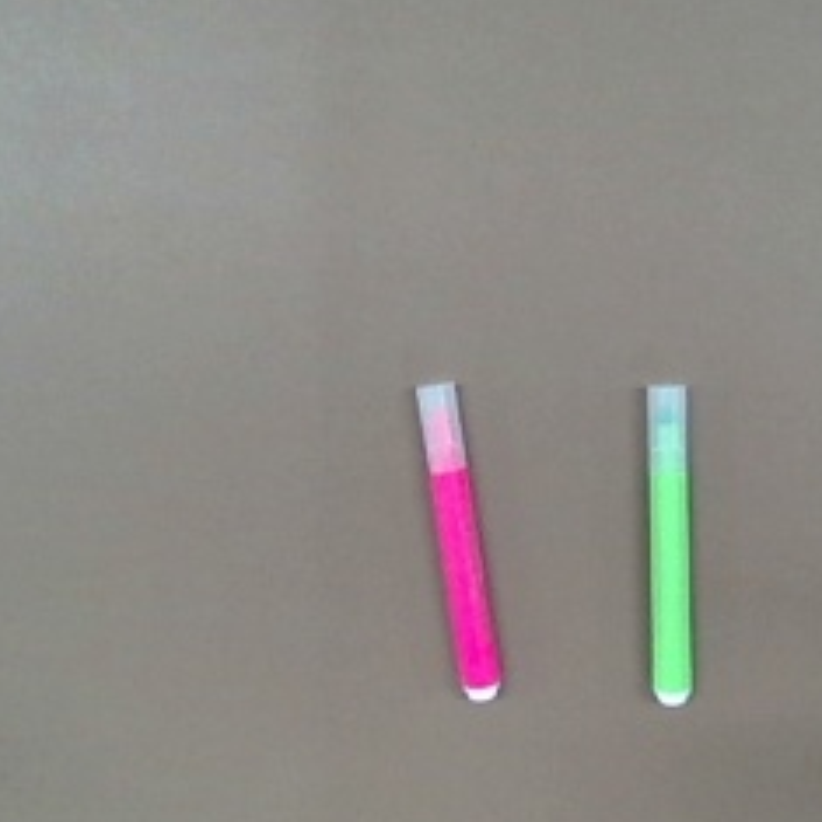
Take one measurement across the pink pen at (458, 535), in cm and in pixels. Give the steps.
Actual size ≈ 13.2 cm
Endpoints: (435, 387), (484, 701)
Size in pixels = √((484 - 435)² + (701 - 387)²) = 318 px
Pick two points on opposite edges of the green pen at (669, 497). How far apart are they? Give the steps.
Actual size ≈ 13.1 cm
Endpoints: (669, 386), (669, 704)
Size in pixels = 704 - 386 = 318 px
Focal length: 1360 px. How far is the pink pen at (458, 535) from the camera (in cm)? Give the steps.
Distance from the camera = focal length · actual size / size in pixels = 1360 · 13.2 / 318 = 56.5 cm
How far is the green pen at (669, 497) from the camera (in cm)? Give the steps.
Distance from the camera = focal length · actual size / size in pixels = 1360 · 13.1 / 318 = 56.0 cm
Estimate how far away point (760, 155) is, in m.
0.54
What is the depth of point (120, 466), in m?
0.56
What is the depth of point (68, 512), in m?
0.56
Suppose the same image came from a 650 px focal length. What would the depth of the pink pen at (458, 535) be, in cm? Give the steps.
Distance from the camera = focal length · actual size / size in pixels = 650 · 13.2 / 318 = 27.0 cm
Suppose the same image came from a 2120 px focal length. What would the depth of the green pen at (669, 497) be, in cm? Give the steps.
Distance from the camera = focal length · actual size / size in pixels = 2120 · 13.1 / 318 = 87.3 cm
